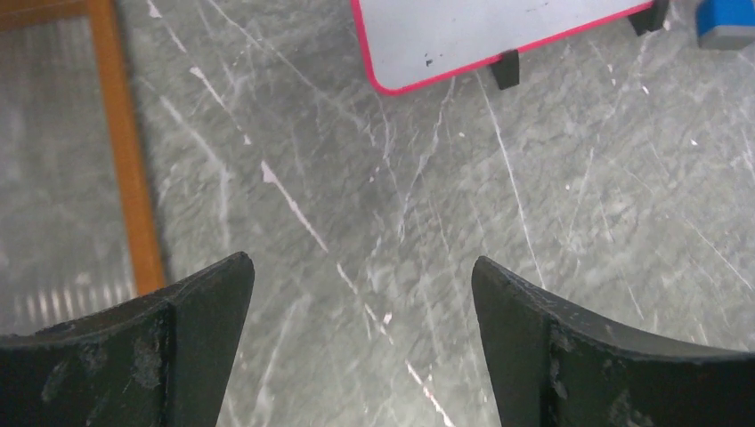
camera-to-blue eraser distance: 14.0 inches
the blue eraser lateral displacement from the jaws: 13.3 inches right
